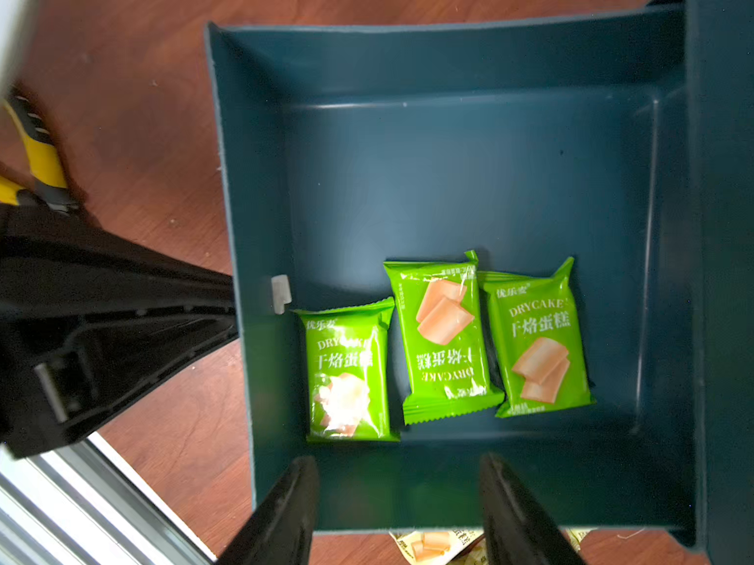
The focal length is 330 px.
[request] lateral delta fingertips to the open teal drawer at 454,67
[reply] Right 2.2 centimeters
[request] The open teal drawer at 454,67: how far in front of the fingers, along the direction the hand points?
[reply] Around 11.4 centimeters
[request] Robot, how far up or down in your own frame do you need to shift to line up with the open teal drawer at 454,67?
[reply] Up 10.6 centimeters
